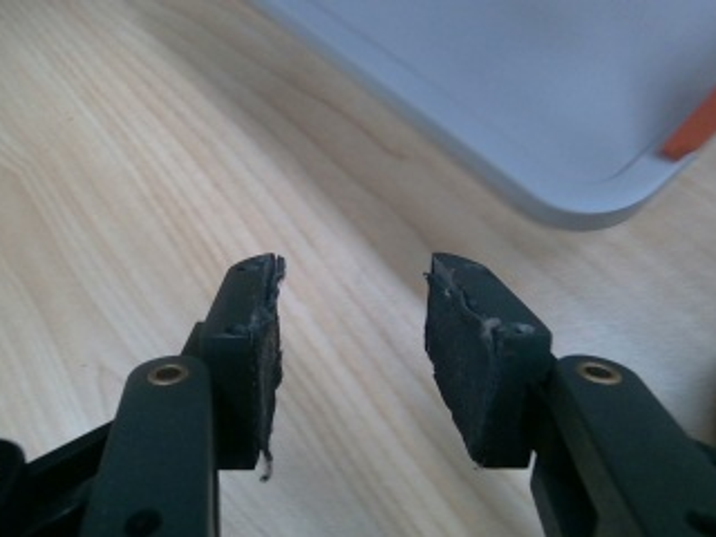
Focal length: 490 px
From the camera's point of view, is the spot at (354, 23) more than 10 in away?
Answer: Nope.
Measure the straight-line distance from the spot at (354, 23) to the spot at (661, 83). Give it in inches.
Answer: I get 4.0 in.
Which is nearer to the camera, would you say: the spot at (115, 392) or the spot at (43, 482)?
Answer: Looks like the spot at (43, 482).
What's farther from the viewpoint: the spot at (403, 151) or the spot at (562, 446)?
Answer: the spot at (403, 151)
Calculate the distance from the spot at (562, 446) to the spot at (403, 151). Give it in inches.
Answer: I get 4.7 in.
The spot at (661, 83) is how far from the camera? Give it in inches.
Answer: About 5.8 in.
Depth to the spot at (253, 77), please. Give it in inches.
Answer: Approximately 7.6 in.
